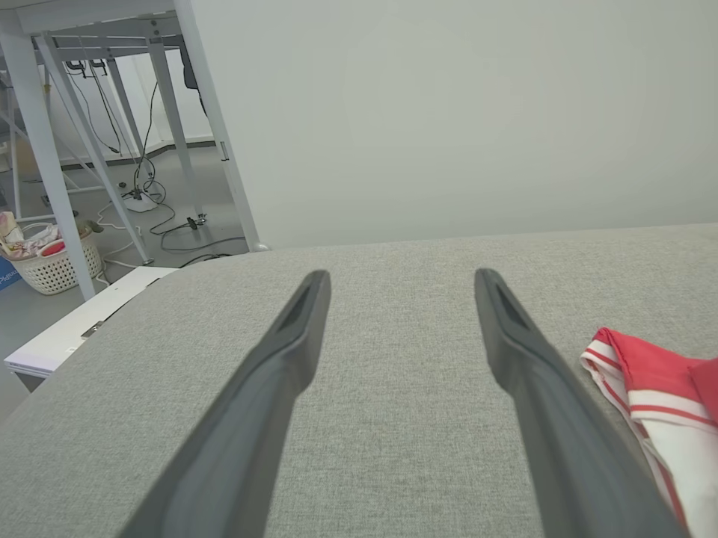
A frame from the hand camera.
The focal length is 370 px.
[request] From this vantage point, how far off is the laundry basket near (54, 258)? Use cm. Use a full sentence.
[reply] Seen from the camera, the laundry basket near (54, 258) lies at a depth of 122.7 centimeters.
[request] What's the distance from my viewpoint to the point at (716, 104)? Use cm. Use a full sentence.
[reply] From where the picture was taken, the point at (716, 104) is about 49.6 centimeters away.
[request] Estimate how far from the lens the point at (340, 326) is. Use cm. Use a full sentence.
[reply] The distance between the camera and the point at (340, 326) comes out to 32.5 centimeters.
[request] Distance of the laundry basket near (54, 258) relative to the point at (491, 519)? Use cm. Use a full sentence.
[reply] As the crow flies, the point at (491, 519) to the laundry basket near (54, 258) is 149.2 centimeters.
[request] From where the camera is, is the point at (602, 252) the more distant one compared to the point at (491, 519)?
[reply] Yep
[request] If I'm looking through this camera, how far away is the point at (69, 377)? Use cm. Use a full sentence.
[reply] From the lens, the point at (69, 377) is about 34.7 centimeters away.
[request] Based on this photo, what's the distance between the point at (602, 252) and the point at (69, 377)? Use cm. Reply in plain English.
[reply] Straight-line distance, the point at (602, 252) to the point at (69, 377): 54.0 centimeters.
